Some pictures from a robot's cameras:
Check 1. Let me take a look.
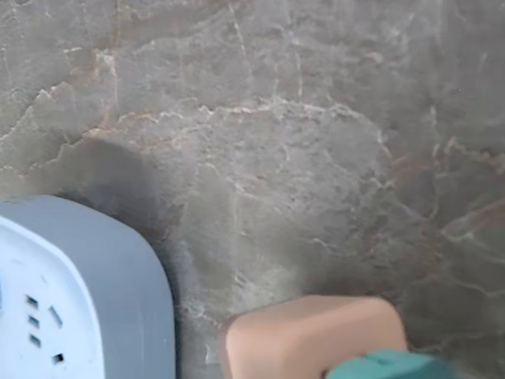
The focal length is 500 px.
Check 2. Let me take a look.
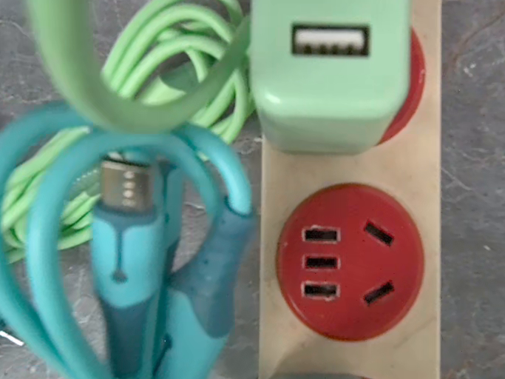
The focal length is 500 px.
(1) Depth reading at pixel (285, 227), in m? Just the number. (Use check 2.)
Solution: 0.111
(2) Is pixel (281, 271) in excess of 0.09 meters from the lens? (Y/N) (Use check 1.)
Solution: Y
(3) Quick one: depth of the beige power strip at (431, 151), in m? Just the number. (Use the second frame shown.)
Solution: 0.111
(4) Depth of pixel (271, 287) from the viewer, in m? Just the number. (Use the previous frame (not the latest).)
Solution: 0.139
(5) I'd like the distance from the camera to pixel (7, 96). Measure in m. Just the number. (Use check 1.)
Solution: 0.224
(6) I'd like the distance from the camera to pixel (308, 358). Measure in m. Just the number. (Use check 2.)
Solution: 0.113
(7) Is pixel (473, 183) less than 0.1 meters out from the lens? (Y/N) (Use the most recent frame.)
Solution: N
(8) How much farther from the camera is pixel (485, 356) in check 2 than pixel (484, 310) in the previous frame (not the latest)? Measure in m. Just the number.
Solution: 0.043
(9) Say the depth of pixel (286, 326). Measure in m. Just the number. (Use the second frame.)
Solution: 0.114
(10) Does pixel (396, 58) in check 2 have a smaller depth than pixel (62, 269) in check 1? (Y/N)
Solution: Y
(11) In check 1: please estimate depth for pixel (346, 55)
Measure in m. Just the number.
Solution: 0.114
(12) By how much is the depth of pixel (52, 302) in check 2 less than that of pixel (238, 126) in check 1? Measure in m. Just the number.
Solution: 0.058
